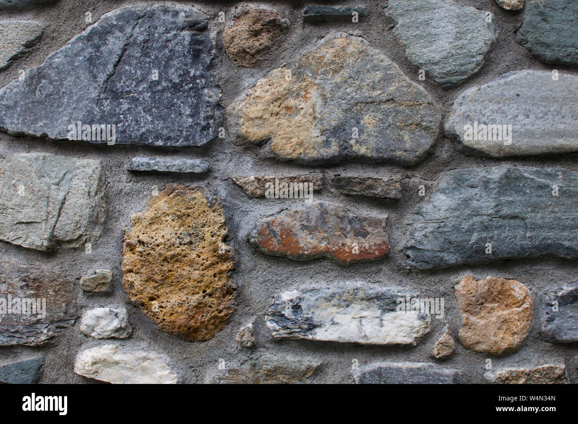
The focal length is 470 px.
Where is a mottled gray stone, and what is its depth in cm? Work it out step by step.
Pixel: (346, 315)
Opposite edges: (267, 312), (429, 320)
Size in pixels = √((429 − 267)² + (320 − 312)²) = 162 px
Actual size ≈ 29.1 cm
Distance = focal length × actual size ÷ size in pixels = 470 × 29.1 ÷ 162 = 84.4 cm
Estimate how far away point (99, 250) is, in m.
0.86
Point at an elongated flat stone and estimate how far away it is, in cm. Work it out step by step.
Pixel: (337, 109)
Opposite edges: (230, 107), (438, 110)
Size in pixels = √((438 − 230)² + (110 − 107)²) = 208 px
Actual size ≈ 37.4 cm
Distance = focal length × actual size ÷ size in pixels = 470 × 37.4 ÷ 208 = 84.5 cm
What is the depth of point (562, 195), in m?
0.83
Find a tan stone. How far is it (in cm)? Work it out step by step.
Pixel: (179, 264)
Opposite edges: (168, 184), (192, 340)
Size in pixels = √((192 − 168)² + (340 − 184)²) = 158 px
Actual size ≈ 28.5 cm
Distance = focal length × actual size ÷ size in pixels = 470 × 28.5 ÷ 158 = 84.8 cm
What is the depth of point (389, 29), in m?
0.86
